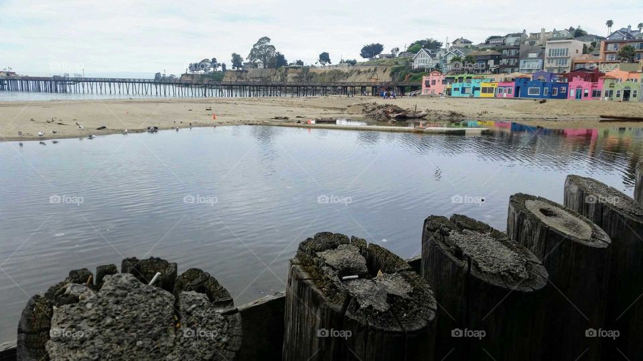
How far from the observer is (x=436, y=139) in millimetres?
31359

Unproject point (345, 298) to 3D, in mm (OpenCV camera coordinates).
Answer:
(121, 584, 2412)

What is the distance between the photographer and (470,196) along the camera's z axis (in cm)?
1474

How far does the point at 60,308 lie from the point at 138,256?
7.13m

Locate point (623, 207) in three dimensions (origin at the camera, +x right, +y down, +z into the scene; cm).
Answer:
(243, 22, 392)

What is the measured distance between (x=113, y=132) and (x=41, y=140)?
5.05 meters

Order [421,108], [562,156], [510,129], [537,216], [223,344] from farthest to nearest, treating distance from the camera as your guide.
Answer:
[421,108] > [510,129] > [562,156] > [537,216] > [223,344]

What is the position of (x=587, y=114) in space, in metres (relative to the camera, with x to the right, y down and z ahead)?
(31.56, -7.84, 58.03)

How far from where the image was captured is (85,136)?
26031mm

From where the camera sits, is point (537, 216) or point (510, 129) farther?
point (510, 129)

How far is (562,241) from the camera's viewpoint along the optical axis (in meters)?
3.21

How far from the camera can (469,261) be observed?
2.85 meters

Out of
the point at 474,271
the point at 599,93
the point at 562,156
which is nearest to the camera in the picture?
the point at 474,271

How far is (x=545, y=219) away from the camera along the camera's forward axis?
11.8ft

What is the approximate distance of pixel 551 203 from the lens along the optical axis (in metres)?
4.08

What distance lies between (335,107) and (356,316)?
2479 inches

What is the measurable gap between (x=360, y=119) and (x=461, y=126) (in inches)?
387

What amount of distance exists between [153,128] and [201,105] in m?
25.2

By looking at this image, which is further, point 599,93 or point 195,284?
point 599,93

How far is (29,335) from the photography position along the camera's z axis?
213 cm

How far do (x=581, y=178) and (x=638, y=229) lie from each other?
1.09 m

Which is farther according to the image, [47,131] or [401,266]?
[47,131]

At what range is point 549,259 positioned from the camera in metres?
3.25
